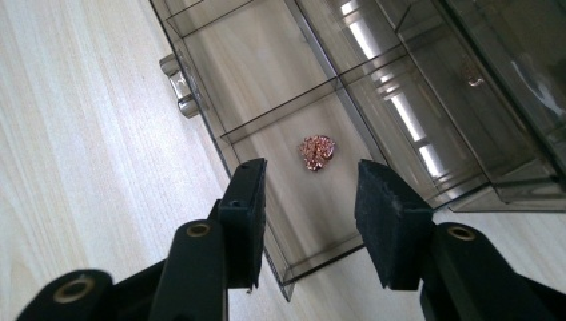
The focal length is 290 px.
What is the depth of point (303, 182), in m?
0.153
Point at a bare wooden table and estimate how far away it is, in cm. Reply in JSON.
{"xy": [82, 134], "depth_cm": 16.6}
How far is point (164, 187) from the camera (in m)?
0.158
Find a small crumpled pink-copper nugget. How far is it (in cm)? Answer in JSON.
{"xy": [317, 150], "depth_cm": 15.0}
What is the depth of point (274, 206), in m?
0.153
